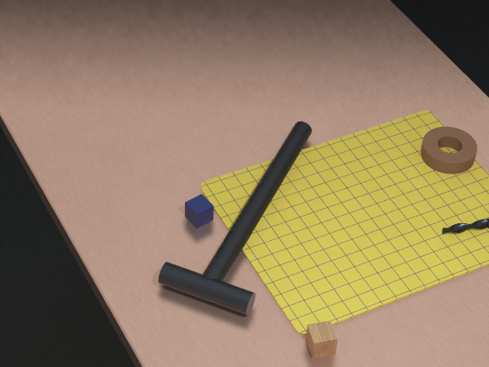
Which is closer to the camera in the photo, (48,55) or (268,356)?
(268,356)

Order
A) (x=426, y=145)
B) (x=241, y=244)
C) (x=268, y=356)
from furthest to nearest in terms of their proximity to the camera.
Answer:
(x=426, y=145)
(x=241, y=244)
(x=268, y=356)

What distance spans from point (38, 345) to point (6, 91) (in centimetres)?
75.4

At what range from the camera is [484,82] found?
9.305ft

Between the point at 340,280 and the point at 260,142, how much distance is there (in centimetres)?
25.6

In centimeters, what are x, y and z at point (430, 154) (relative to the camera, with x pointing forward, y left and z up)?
(151.5, -23.8, 3.7)

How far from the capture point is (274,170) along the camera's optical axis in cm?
147.8

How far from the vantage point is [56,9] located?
1.745 meters

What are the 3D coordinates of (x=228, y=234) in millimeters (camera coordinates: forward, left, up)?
(1403, 19, -60)

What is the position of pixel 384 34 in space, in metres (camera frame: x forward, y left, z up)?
(1.730, -0.205, 0.217)

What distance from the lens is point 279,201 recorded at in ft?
4.827

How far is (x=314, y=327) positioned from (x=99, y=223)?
308 mm

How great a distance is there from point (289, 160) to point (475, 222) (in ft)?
0.801

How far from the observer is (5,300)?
2.298 m

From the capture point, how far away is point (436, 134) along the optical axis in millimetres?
1544

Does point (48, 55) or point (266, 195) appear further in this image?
point (48, 55)

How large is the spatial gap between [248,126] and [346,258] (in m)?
0.262

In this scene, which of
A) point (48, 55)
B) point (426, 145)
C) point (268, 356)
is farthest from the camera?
point (48, 55)

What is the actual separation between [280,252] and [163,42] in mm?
435

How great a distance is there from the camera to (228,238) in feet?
4.568

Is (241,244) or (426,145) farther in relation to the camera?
(426,145)

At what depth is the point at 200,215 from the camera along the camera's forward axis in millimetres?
1426

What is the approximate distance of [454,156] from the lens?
4.969ft
